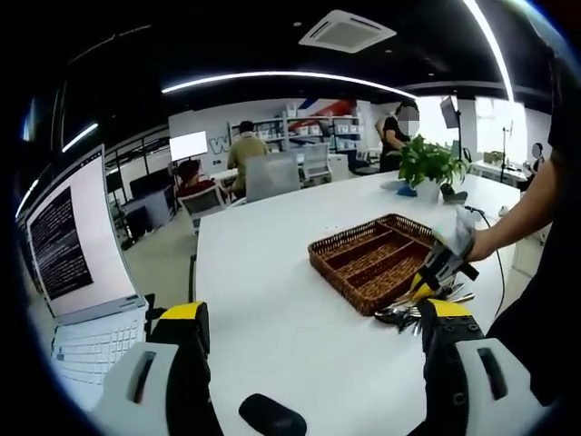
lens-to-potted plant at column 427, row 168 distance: 0.76 m
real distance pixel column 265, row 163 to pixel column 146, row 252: 2.64 m
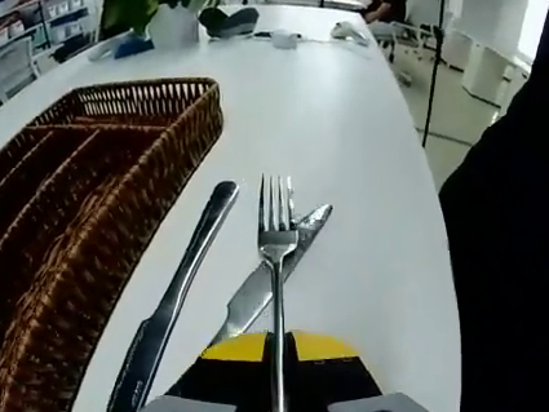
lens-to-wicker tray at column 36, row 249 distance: 0.15 m
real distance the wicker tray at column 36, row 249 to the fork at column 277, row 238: 0.19 m
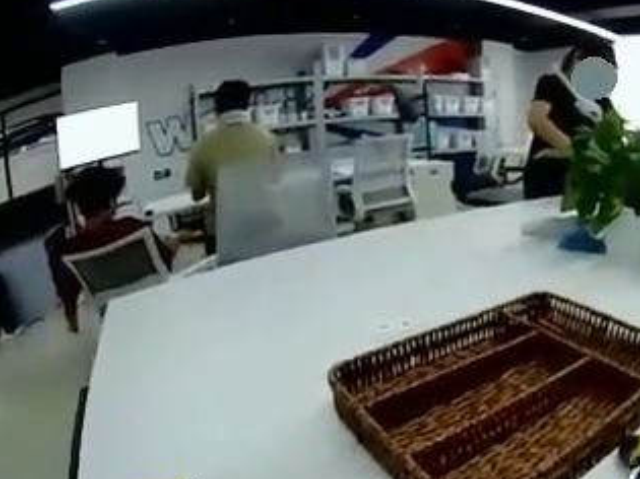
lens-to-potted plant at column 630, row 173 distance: 0.68 m
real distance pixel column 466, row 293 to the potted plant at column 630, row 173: 0.42 m
